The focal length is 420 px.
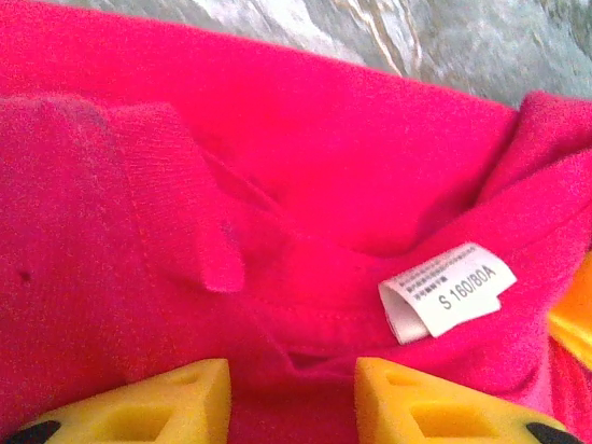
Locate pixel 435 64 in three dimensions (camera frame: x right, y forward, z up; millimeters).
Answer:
(50, 152, 57)

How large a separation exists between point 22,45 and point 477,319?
11.7 cm

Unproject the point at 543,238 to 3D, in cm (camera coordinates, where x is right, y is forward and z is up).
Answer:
(6.8, 11.7, -0.5)

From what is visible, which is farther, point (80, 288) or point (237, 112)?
point (237, 112)

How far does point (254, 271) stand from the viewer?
0.096 meters

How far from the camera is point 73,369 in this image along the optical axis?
6.5cm

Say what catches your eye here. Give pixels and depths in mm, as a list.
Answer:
- white size tag [448, 291]: 99 mm

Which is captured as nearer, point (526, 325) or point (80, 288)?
point (80, 288)

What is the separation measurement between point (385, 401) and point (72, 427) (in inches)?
1.93

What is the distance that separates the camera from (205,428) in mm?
70

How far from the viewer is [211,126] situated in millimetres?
103

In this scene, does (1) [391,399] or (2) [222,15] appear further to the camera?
(2) [222,15]

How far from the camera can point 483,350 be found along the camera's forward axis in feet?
0.332

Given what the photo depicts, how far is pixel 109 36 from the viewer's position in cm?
9.4

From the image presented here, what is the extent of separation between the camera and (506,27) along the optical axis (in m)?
0.171

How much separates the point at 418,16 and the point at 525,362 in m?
0.116

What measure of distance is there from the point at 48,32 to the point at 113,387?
2.94 inches

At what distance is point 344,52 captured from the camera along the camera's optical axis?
0.438ft
